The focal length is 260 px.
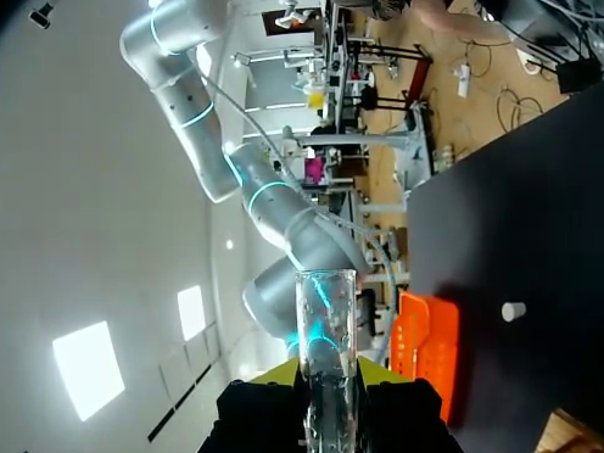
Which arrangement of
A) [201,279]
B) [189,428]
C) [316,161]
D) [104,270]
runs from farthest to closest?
[316,161] > [201,279] > [189,428] > [104,270]

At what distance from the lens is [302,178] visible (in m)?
5.413

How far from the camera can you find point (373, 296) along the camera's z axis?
2.421 m

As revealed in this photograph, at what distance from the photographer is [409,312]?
485 mm

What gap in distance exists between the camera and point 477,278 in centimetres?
31.7

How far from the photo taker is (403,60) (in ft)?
7.288

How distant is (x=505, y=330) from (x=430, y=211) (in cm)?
30.8

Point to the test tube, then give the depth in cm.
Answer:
(326, 384), 9.2 cm

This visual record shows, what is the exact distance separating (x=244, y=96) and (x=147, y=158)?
402.5cm

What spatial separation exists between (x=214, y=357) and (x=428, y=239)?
3775 millimetres

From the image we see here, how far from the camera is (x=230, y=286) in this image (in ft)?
14.255

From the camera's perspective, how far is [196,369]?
8.968 ft

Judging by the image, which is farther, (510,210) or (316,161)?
(316,161)

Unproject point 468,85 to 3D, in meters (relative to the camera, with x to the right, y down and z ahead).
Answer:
(1.015, -0.958, 1.231)

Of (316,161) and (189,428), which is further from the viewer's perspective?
(316,161)

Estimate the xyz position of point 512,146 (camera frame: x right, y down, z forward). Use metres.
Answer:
(0.249, -0.110, 0.228)

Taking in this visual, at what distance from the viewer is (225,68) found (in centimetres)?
429.8

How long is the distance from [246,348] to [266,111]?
522.4 cm
